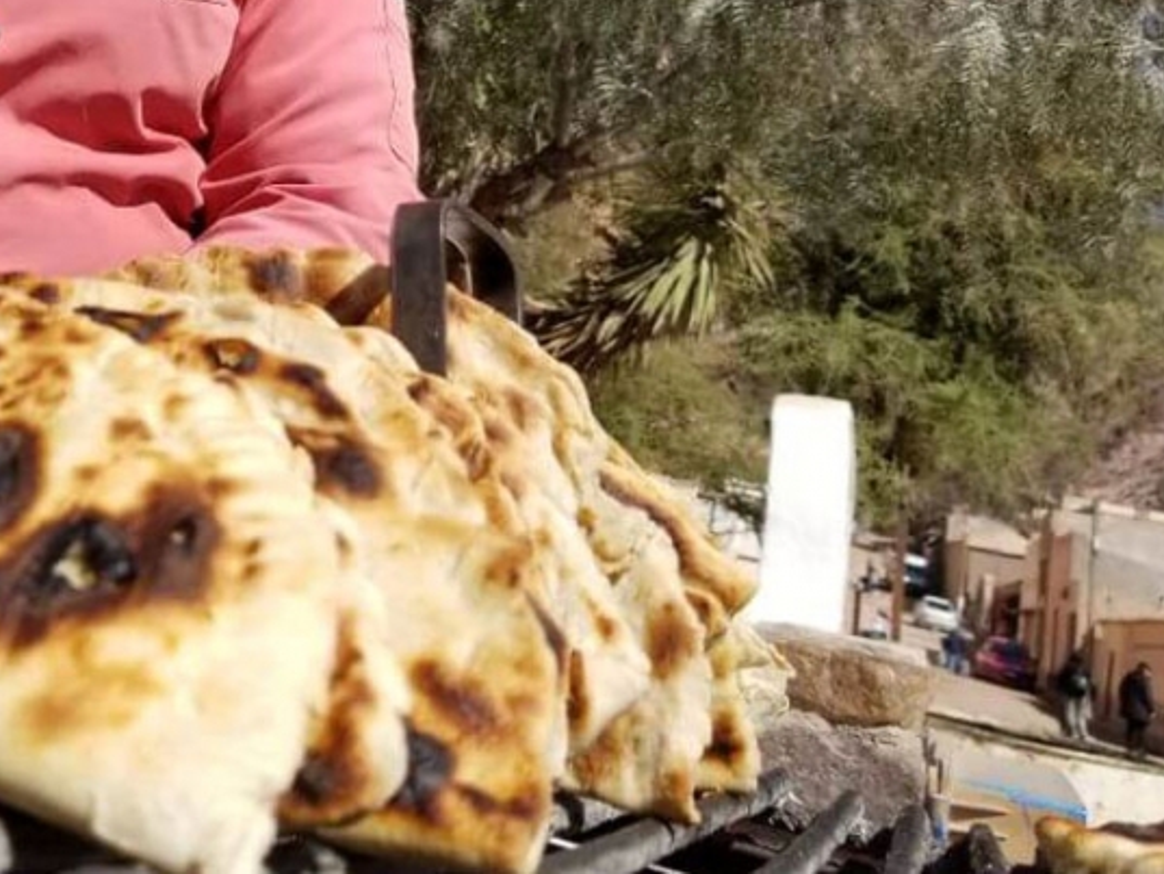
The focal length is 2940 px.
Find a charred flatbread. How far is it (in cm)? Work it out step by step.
Location: (571, 476)
Opposite edges: (337, 250), (748, 779)
Size in the image = sqrt((748 - 337)^2 + (779 - 250)^2) = 670 px
Physical size ≈ 19.0 cm
Distance from the camera = focal length * physical size / size in the image = 2940 * 19.0 / 670 = 83.4 cm
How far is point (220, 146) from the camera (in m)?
1.089
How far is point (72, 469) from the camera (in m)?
0.660
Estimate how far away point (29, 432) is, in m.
0.672
